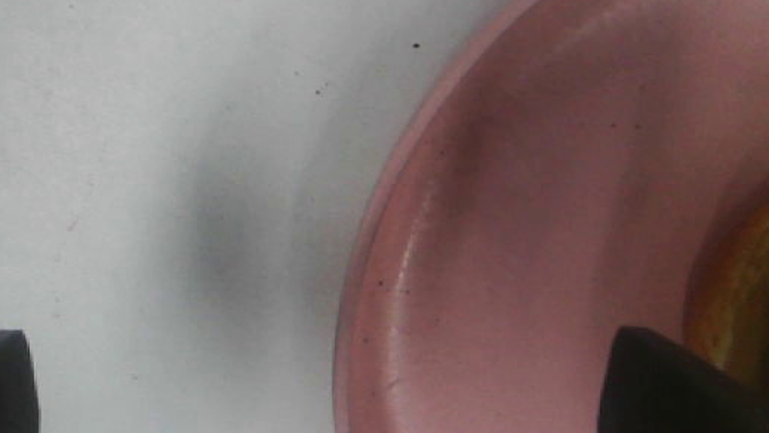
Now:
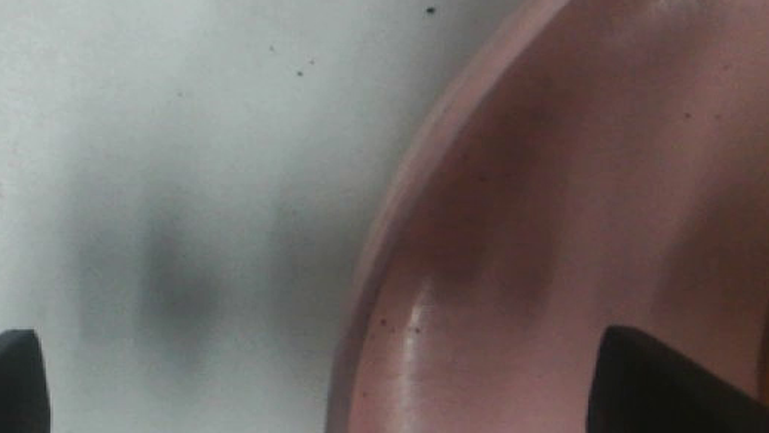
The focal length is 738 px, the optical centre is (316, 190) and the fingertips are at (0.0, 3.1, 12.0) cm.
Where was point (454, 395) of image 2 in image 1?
[437, 347]
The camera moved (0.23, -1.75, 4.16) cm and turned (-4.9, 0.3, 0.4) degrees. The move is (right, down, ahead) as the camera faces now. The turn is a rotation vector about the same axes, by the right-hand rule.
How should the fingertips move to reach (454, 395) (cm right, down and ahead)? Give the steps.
Match in image 1: (437, 347)
Lens distortion: small
Corrected for the turn = (437, 347) rotated by (4.9, -0.3, -0.4) degrees = (432, 281)
Parallax in y = 281 − 395 = -114 px
Pixels from centre = 281 − 190 = 91 px
Depth = (focal length × move down − pixels from centre × move ahead) ÷ parallax = (738 × (-1.75) − 91 × 4.16) ÷ (-114) = (-1291.5 − 378.56) ÷ (-114) = -1670.06 ÷ (-114) = 14.6 cm
Right of the camera = (x − centre x) × depth ÷ focal length = (454 − 316) × 14.6 ÷ 738 = 2.7 cm
Down from the camera = (y − centre y) × depth ÷ focal length = (395 − 190) × 14.6 ÷ 738 = 4.1 cm
From the fingertips = (right, down, depth) − fingertips = (2.7, 4.1, 14.6) − (0.0, 3.1, 12.0) = (2.7, 1.0, 2.6) cm
If I closed now, would that point be between the fingertips? no
